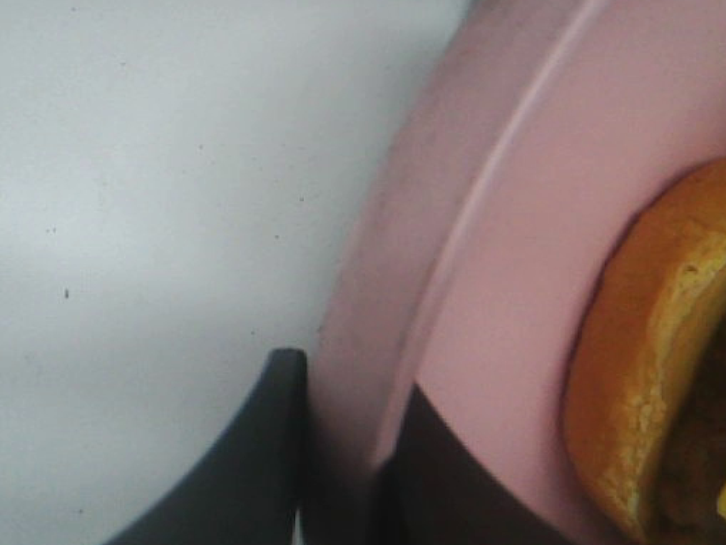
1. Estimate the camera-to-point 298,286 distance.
around 23.5cm
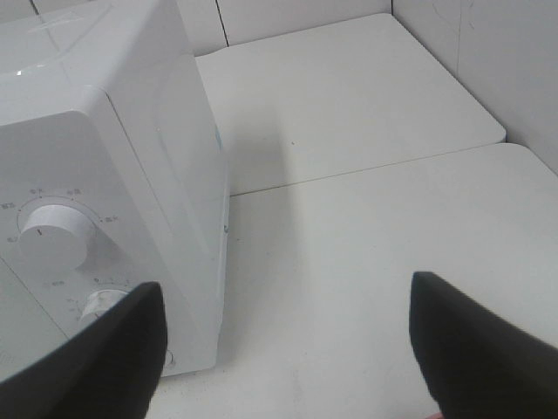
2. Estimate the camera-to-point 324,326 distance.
around 39.1cm
